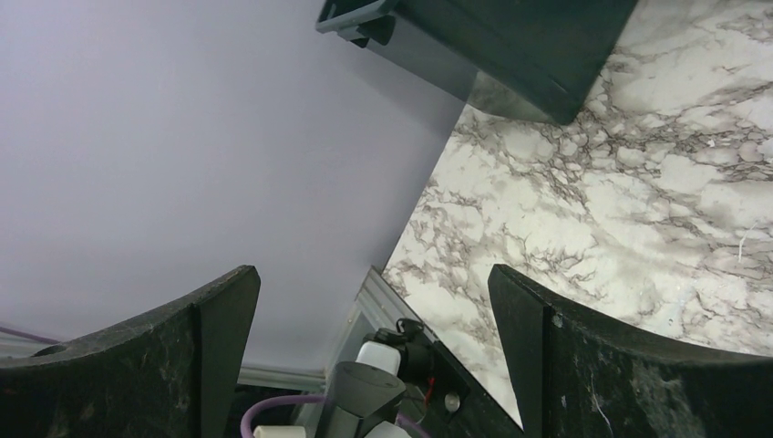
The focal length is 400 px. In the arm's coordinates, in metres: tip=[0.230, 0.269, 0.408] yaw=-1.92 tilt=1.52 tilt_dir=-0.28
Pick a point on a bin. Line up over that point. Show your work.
Bin: pixel (513, 54)
Spot straight below the gripper: (735, 395)
Gap right in the picture ≈ -0.014 m
Gap up in the picture ≈ 0.368 m
Picture right, in the arm's axes = (cos(yaw), sin(yaw)) = (cos(-1.92), sin(-1.92)) = (-0.342, -0.940)
Picture up, in the arm's axes = (-sin(yaw), cos(yaw)) = (0.940, -0.342)
Move = gap right × picture right + gap up × picture up = -0.014 × (-0.342, -0.940) + 0.368 × (0.940, -0.342) = (0.351, -0.113) m
Target = tip + move = (0.230, 0.269) + (0.351, -0.113) = (0.581, 0.156) m
Length of the move = √(0.351² + (-0.113)²) = 0.369 m
Lined up to begin with (within 0.02 m)? 0.369 ≥ 0.02, so no
